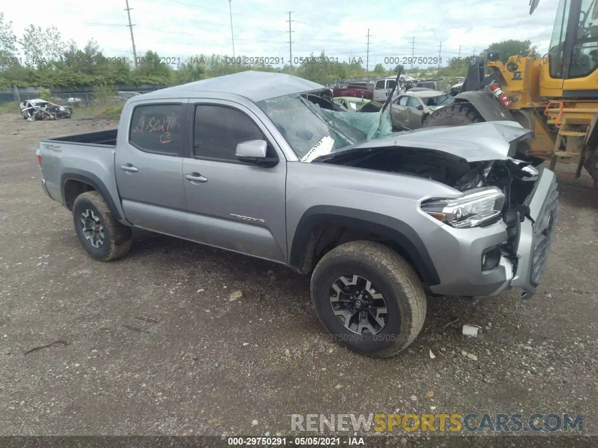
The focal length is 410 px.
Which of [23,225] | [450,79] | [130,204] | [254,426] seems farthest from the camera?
[450,79]

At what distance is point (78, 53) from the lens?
1718 inches

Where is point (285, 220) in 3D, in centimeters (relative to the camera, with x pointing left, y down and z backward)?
(10, -3, -315)

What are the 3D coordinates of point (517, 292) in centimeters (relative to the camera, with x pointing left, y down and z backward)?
(-202, 64, -381)

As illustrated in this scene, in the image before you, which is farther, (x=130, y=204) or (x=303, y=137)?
(x=130, y=204)

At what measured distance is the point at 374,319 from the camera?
2.93 meters

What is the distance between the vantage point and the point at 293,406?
8.52ft

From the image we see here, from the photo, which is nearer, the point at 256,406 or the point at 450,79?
the point at 256,406

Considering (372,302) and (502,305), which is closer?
(372,302)

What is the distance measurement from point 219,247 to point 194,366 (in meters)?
1.14

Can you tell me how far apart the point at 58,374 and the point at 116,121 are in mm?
22568

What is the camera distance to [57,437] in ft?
7.99

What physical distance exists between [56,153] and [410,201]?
4.26 m

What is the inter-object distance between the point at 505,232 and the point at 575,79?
17.0ft

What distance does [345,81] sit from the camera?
4128 cm

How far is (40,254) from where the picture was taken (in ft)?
16.8

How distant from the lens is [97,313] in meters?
3.75

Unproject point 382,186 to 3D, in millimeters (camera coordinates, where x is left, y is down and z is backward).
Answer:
(-550, -244, -2699)

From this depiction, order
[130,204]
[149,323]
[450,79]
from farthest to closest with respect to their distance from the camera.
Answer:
[450,79]
[130,204]
[149,323]

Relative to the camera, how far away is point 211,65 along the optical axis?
53.8m

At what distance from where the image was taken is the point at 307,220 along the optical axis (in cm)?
300

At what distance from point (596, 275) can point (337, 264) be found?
2918 mm

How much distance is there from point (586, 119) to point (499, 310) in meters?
4.31
